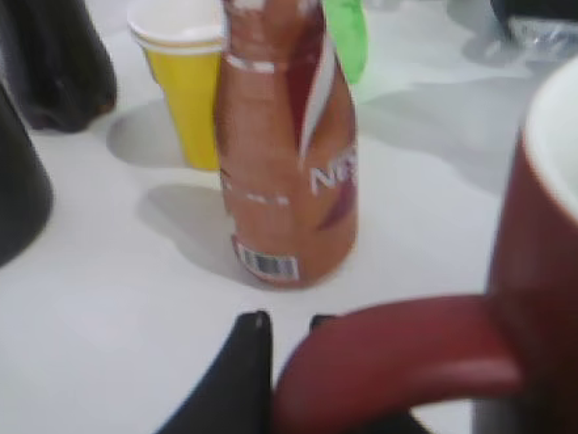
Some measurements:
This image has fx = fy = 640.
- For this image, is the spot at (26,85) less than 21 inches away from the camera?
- Yes.
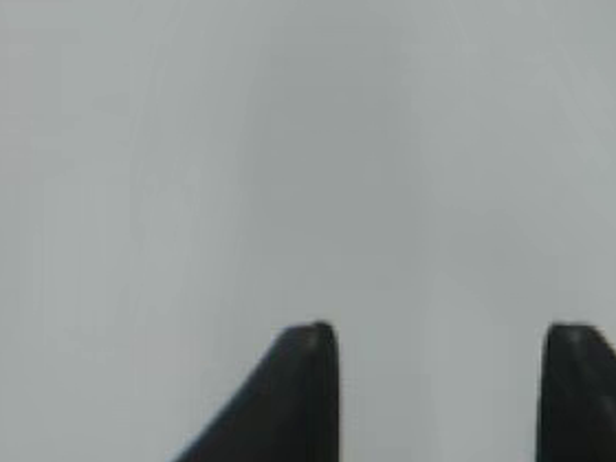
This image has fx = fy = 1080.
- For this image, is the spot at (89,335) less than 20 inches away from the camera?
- Yes.
